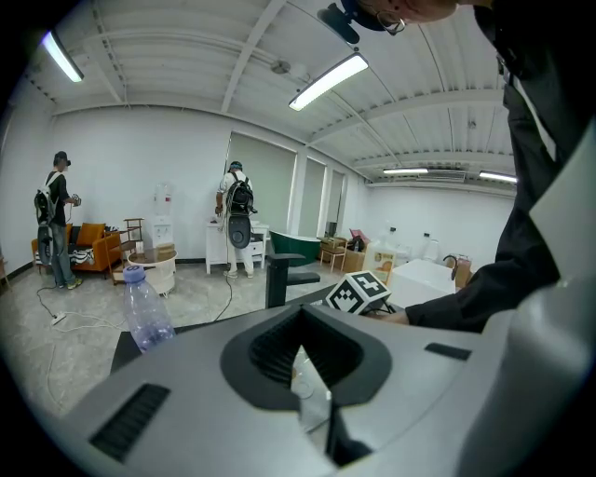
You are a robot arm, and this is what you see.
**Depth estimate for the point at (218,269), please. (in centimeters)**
about 213cm

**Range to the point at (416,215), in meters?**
about 3.67m

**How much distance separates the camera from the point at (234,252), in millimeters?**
about 1970mm

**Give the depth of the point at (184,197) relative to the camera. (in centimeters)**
about 195cm

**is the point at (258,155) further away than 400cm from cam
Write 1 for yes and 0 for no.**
0

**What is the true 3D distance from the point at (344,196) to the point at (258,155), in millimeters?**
about 2801mm

